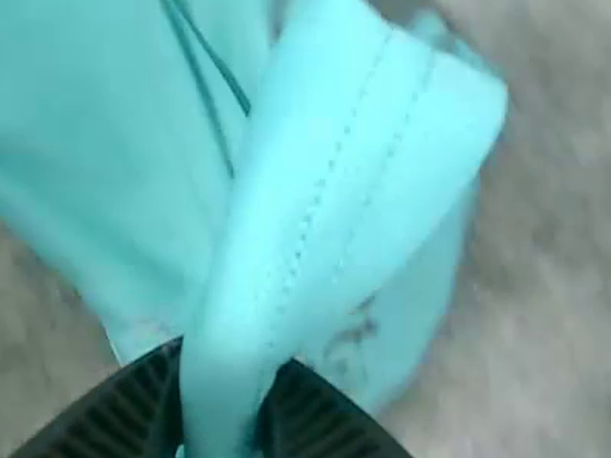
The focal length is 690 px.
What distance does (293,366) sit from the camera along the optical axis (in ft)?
0.401

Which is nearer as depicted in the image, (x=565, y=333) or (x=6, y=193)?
(x=6, y=193)

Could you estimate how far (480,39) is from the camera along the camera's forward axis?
0.202 m

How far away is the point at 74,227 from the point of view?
0.190m

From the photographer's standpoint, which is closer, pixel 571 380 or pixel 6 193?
pixel 6 193

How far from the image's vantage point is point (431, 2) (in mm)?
199

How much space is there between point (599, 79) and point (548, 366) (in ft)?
0.296

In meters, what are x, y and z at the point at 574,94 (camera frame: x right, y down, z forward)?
(0.078, -0.039, 0.207)

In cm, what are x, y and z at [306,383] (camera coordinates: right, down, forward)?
(0.0, 2.6, 11.7)

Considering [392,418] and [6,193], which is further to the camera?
[392,418]

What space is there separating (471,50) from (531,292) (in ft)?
0.253

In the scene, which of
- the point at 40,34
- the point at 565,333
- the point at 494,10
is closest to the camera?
the point at 40,34

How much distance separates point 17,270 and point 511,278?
0.153 metres

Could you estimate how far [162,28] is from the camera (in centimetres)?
18.3

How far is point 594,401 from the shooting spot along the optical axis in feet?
0.759

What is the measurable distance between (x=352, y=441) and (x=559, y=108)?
0.467 feet

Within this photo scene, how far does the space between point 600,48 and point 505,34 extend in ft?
0.091

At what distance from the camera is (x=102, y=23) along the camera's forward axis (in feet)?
0.594

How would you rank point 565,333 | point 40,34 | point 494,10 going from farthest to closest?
point 565,333 → point 494,10 → point 40,34

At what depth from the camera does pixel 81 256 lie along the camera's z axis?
0.629 ft

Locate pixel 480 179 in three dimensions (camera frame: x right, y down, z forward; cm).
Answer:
(5.2, -1.5, 21.2)

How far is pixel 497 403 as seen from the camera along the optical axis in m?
0.230

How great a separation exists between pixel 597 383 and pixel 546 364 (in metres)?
0.018
